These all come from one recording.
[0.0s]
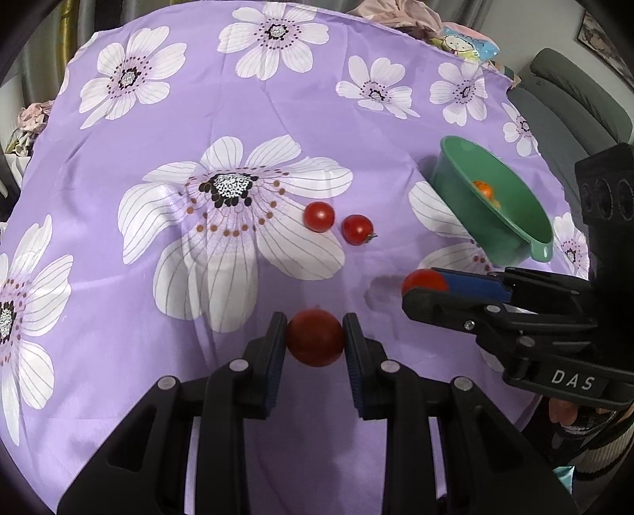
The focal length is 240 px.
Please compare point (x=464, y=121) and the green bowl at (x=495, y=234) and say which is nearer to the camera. The green bowl at (x=495, y=234).
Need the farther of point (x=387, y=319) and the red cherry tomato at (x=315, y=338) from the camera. Point (x=387, y=319).
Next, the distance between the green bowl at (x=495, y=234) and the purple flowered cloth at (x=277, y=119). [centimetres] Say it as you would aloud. Thirty-three centimetres.
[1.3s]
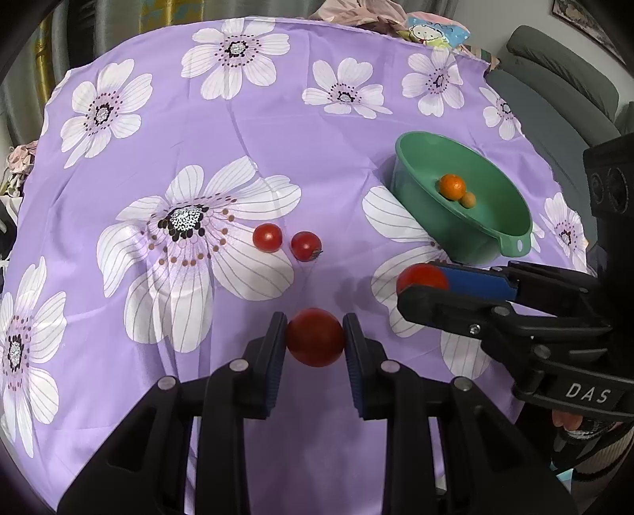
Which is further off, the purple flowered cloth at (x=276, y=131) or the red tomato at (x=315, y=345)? The purple flowered cloth.
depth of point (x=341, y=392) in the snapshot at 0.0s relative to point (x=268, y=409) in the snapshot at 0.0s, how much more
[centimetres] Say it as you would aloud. Eight centimetres.
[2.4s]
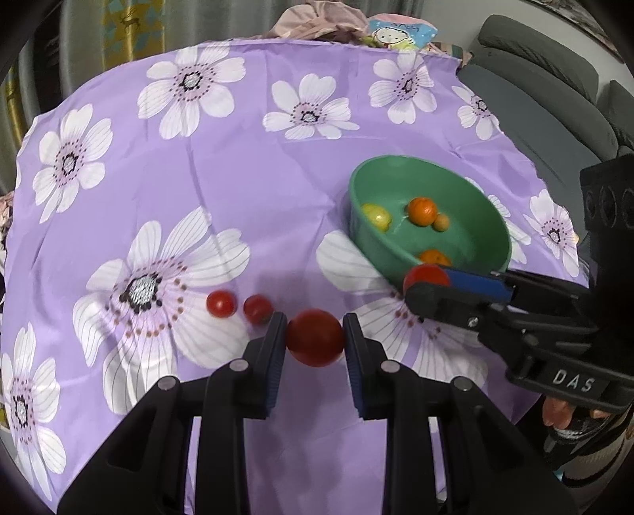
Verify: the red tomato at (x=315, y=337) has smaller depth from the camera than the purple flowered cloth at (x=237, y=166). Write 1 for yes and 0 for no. 1
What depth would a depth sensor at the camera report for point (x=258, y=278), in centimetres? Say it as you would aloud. Twenty-four centimetres.
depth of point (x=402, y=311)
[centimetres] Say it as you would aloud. Twenty-one centimetres.
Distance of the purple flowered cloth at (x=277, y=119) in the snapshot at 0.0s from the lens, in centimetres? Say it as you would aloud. Thirty-two centimetres.
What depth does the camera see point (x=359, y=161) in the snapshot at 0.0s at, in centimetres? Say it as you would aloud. Twenty-eight centimetres.
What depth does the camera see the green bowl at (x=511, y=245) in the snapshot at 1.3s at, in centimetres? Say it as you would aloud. Eighteen centimetres.
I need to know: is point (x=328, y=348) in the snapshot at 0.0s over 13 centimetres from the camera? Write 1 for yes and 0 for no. 0
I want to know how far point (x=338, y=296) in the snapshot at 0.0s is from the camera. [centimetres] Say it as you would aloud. Nineteen centimetres.
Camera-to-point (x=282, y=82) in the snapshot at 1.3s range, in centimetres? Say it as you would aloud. Forty-four centimetres.
